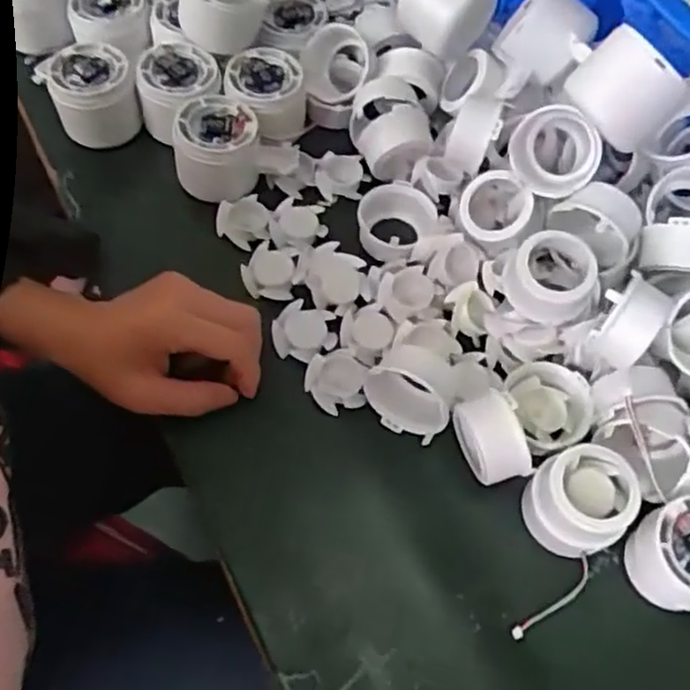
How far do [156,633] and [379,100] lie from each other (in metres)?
0.44

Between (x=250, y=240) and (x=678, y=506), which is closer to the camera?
(x=678, y=506)

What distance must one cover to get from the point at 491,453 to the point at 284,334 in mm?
146

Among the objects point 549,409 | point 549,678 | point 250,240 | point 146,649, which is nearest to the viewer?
point 549,678

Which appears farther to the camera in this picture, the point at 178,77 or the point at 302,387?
the point at 178,77

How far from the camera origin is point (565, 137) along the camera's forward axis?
1.580ft

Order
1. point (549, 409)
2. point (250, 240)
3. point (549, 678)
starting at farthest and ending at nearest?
point (250, 240)
point (549, 409)
point (549, 678)

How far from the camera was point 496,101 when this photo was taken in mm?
467

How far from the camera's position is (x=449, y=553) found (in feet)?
1.29

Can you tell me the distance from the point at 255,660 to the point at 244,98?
425mm

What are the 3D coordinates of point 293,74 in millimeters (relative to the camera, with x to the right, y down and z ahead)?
(-37, -192, 490)

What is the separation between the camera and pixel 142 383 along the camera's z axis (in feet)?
1.29

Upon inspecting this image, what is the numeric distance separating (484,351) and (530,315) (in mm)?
38

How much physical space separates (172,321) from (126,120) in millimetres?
193

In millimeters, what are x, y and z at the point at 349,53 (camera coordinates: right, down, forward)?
(4, -224, 532)

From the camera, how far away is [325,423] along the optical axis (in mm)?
423

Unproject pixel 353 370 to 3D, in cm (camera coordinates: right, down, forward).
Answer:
(0.5, 1.6, 43.0)

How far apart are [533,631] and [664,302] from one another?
19.2 centimetres

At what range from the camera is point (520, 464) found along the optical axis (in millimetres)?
390

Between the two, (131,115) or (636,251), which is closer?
(636,251)

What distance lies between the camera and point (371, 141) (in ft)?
1.64

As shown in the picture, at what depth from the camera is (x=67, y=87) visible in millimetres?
469

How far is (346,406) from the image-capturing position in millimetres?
422
